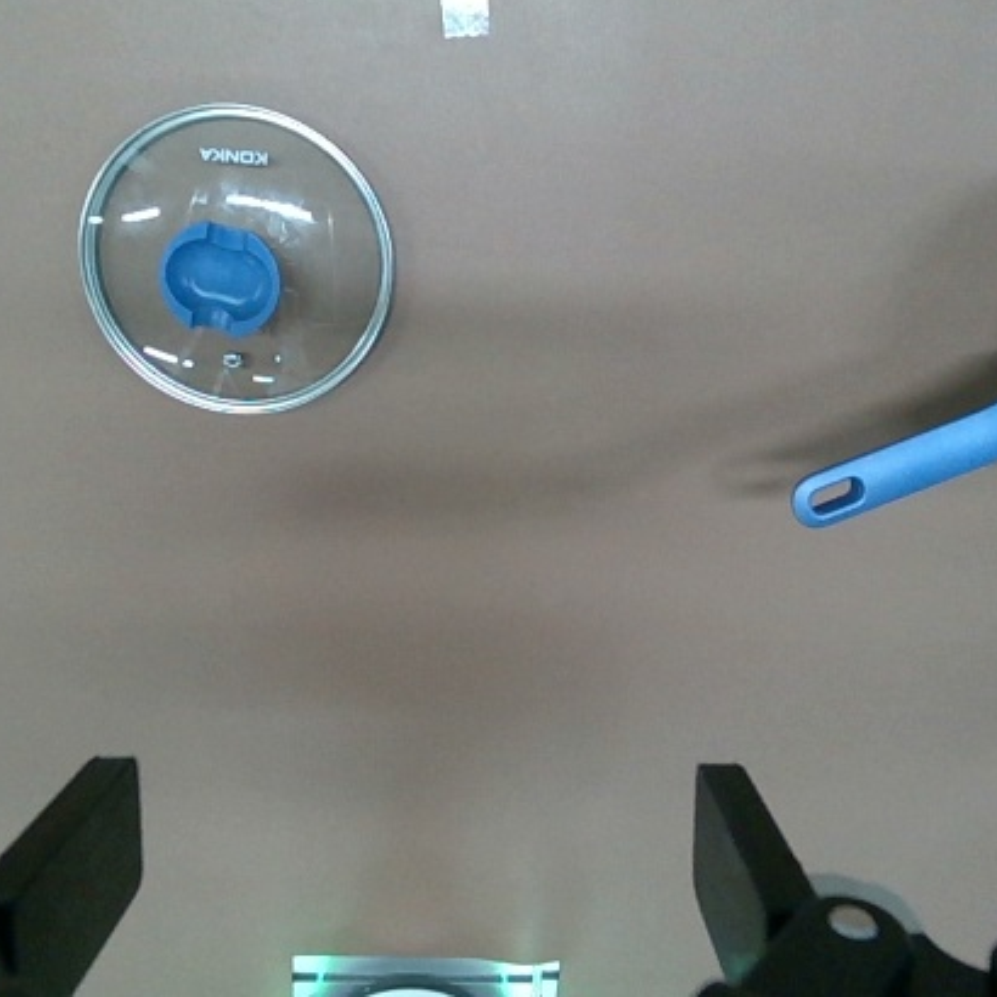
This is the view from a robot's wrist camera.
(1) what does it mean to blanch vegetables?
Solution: Boil briefly, then chill in ice water
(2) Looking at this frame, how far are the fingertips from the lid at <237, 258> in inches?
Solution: approx. 14.8 in
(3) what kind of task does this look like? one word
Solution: Cooking
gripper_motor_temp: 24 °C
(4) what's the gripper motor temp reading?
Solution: 24 °C
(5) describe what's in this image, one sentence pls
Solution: A gripper's dark fingers are over a brownish surface with a round clear lid that has a blue knob, and a blue handle with a hanging hole comes in from the right.
